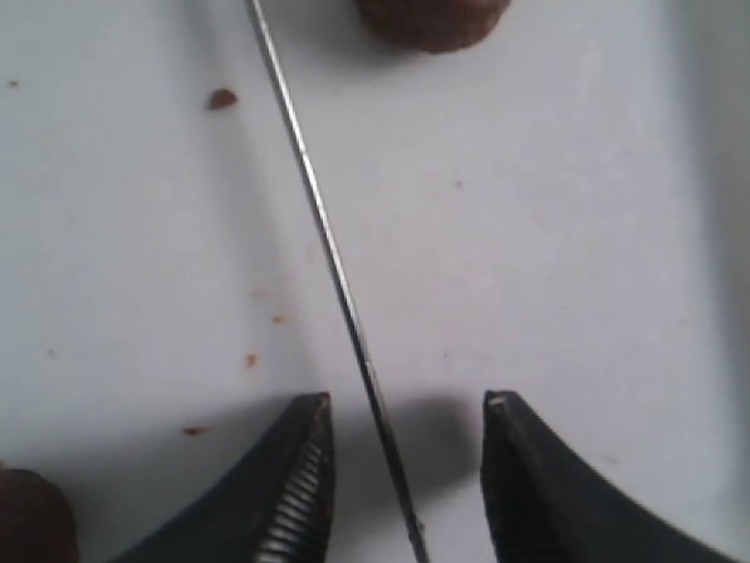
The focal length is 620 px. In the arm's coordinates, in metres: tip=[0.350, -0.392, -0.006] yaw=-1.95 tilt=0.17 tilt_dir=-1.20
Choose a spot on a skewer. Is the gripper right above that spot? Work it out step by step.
Skewer: at (329, 251)
Spot straight below the gripper: (404, 425)
Offset right in the picture: about -0.014 m
Offset up in the picture: about 0.035 m
Picture right, in the arm's axes = (cos(yaw), sin(yaw)) = (cos(-1.95), sin(-1.95)) = (-0.370, -0.929)
Picture up, in the arm's axes = (-sin(yaw), cos(yaw)) = (0.929, -0.370)
Move = offset right * picture right + offset up * picture up = -0.014 * (-0.370, -0.929) + 0.035 * (0.929, -0.370) = (0.038, 0.000) m
Goal = tip + move = (0.350, -0.392) + (0.038, 0.000) = (0.388, -0.392) m
Distance to move = sqrt(0.038^2 + 0.000^2) = 0.038 m
Lined up (within 0.02 m)? 0.038 >= 0.02, so no
